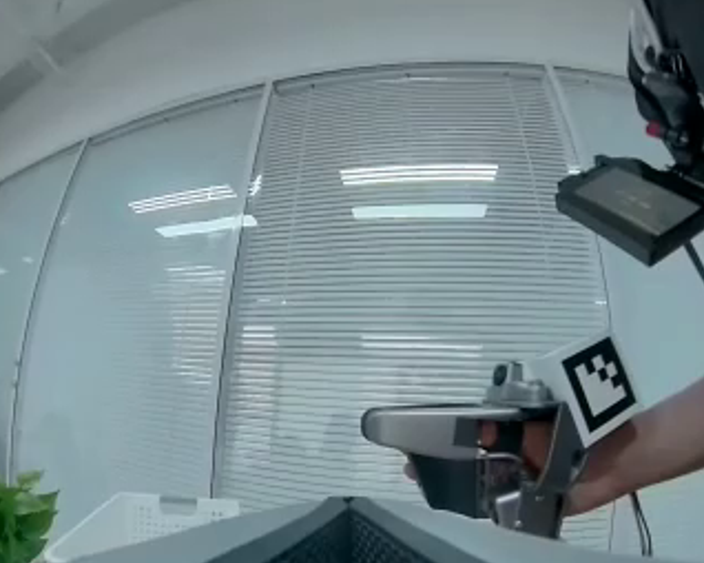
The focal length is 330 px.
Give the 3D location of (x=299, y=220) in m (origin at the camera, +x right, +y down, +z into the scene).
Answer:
(-0.168, -0.200, 1.089)

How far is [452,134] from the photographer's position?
1112mm

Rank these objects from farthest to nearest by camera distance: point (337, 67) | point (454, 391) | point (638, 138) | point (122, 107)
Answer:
point (122, 107) → point (337, 67) → point (638, 138) → point (454, 391)

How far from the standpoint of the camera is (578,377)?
0.18 metres

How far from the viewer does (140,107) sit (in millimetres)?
1545

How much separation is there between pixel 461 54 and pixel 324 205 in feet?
2.92

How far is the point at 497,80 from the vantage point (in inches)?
46.40

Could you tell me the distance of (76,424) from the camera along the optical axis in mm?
992

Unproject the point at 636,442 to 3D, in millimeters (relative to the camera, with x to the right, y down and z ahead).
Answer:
(194, 102, 168)

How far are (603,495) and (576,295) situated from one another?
0.83m

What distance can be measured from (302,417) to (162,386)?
1.638 ft

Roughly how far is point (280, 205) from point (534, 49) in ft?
4.10

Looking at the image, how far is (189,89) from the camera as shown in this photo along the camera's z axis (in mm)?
1495

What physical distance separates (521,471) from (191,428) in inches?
39.18

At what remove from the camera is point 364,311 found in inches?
36.97

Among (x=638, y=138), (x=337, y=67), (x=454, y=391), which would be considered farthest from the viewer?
(x=337, y=67)

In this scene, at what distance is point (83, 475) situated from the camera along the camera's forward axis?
3.005 ft

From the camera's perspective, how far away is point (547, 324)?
83.2cm

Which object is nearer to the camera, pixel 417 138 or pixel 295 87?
pixel 417 138

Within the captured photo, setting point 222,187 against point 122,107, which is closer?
point 222,187

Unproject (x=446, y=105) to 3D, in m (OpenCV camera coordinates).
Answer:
(0.338, -0.653, 1.166)

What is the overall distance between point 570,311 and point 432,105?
2.820 ft
